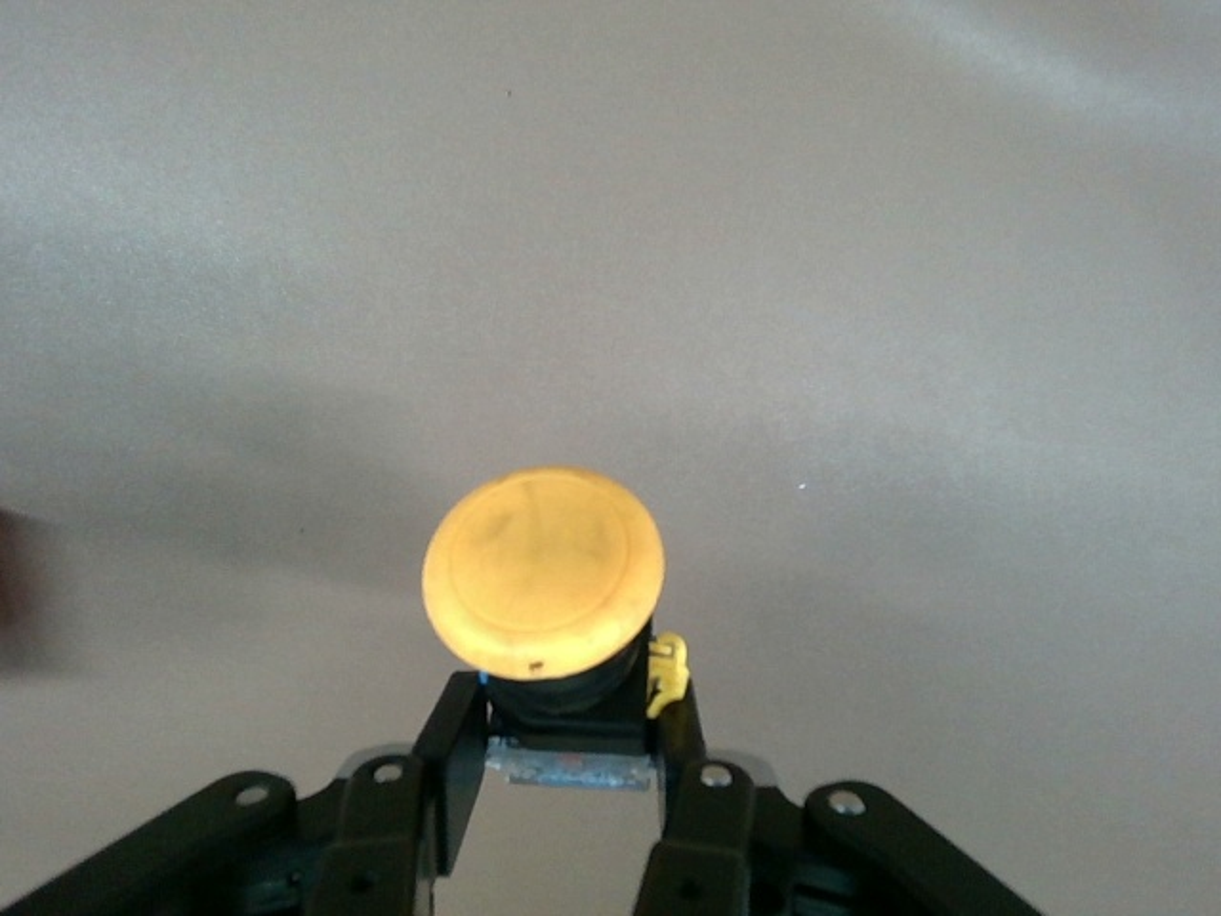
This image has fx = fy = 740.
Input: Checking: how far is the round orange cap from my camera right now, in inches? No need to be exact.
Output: 5 inches.
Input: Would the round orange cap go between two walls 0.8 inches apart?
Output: No.
